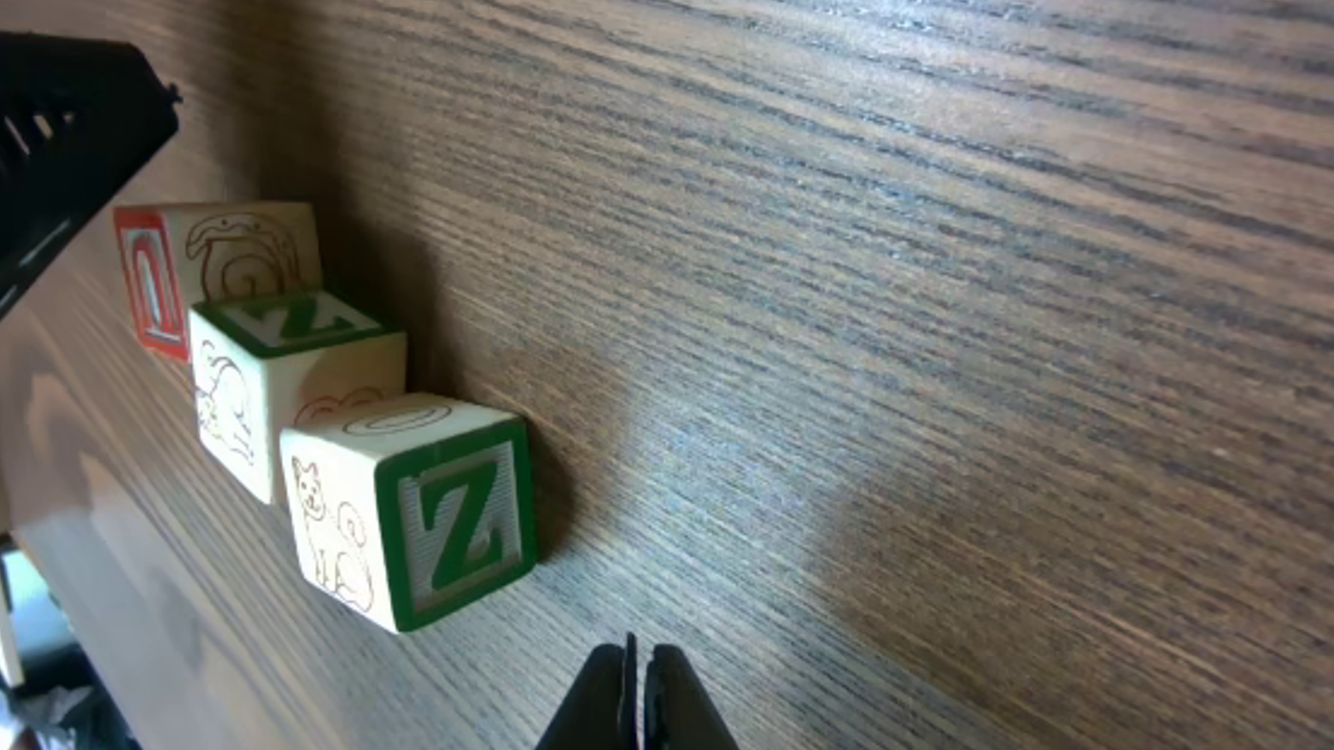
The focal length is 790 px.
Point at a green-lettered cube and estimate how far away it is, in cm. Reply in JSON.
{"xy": [408, 469], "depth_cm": 12.0}
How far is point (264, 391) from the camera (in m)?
0.132
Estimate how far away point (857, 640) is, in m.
0.101
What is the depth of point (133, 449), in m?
0.300
